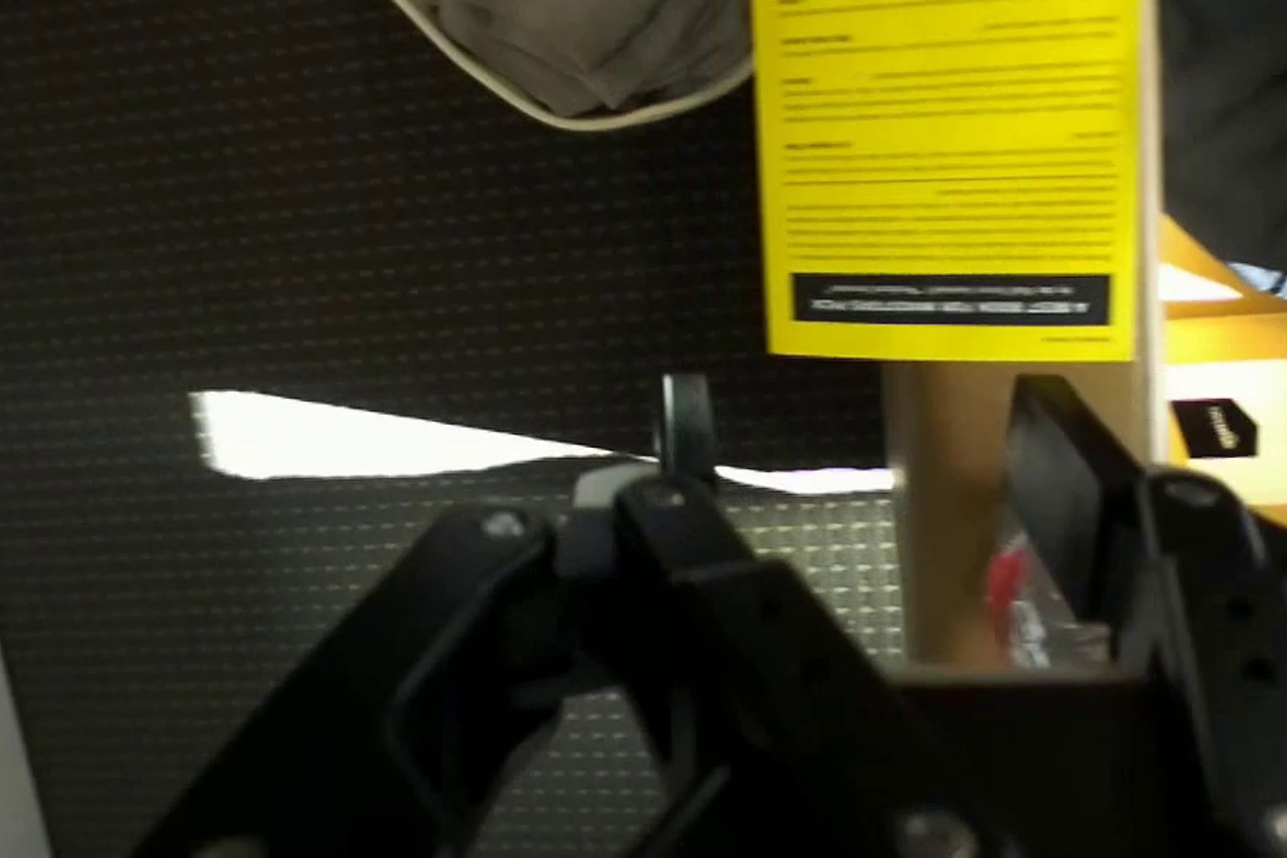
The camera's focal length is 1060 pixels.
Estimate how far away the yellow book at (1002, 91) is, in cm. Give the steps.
Real size: about 13.7 cm
Opposite edges: (757, 91), (1140, 91)
Size in the image = 1140 - 757 = 383 px
Depth = focal length * real size / size in the image = 1060 * 13.7 / 383 = 37.9 cm
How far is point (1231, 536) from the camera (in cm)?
11.6
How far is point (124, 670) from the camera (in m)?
1.355
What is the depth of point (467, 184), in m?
1.158
